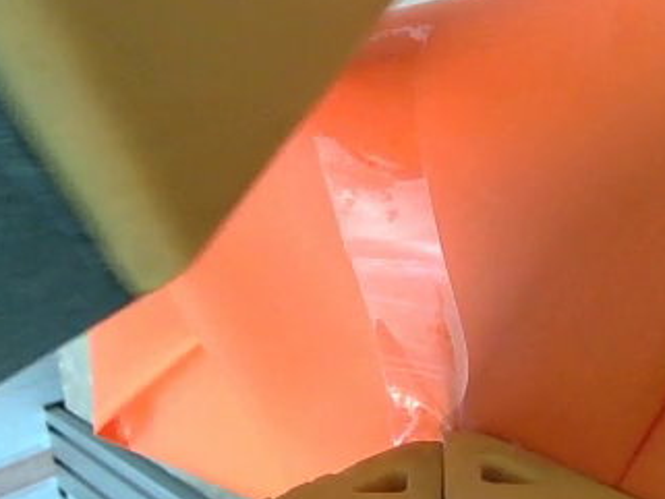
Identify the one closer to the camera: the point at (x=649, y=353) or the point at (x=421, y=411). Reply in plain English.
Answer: Comparing how far the point at (x=649, y=353) and the point at (x=421, y=411) are from the camera, the nearer is the point at (x=649, y=353).
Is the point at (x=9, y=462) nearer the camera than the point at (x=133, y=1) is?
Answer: nope
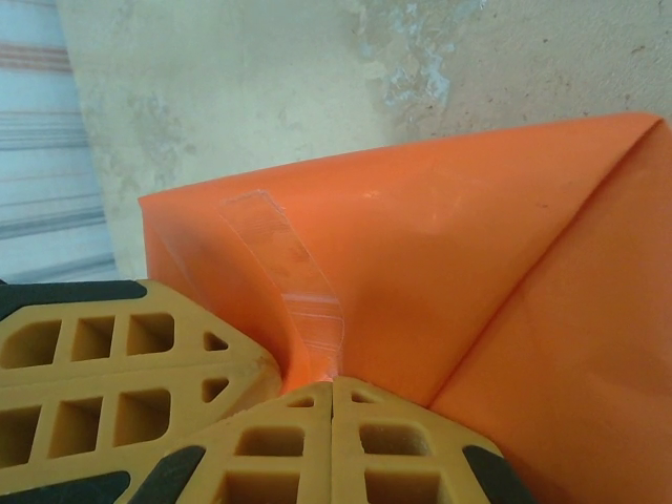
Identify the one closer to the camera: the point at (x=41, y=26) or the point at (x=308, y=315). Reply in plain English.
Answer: Comparing how far the point at (x=41, y=26) and the point at (x=308, y=315) are from the camera, the nearer is the point at (x=308, y=315).
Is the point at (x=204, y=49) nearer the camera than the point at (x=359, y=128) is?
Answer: nope
